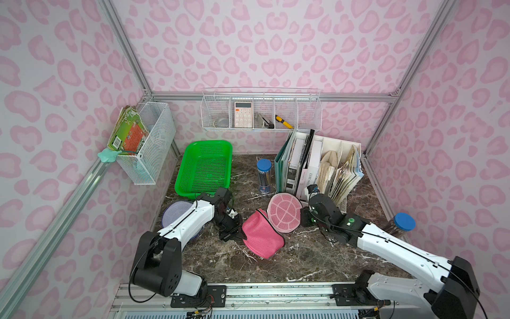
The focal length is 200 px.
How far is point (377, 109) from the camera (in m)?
1.050
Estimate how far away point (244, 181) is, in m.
1.105
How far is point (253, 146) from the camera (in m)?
1.228
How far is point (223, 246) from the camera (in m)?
0.871
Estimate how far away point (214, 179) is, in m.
1.105
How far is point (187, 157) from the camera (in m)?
1.117
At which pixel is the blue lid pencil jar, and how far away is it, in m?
(264, 166), 0.907 m
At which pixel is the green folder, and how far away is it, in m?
(281, 160), 0.764 m
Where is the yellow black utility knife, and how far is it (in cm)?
(277, 118), 100.4 cm
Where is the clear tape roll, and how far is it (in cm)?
(221, 122), 94.5 cm
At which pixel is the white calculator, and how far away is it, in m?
(243, 111), 0.961 m
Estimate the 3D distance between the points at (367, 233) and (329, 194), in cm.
41.9
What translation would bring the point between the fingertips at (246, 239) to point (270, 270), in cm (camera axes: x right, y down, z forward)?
9.9, 13.1, 1.4
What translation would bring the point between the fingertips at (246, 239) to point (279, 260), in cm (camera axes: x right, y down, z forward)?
13.7, 10.1, 3.8
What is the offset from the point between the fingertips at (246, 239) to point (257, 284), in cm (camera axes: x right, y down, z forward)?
4.5, 17.4, -1.2
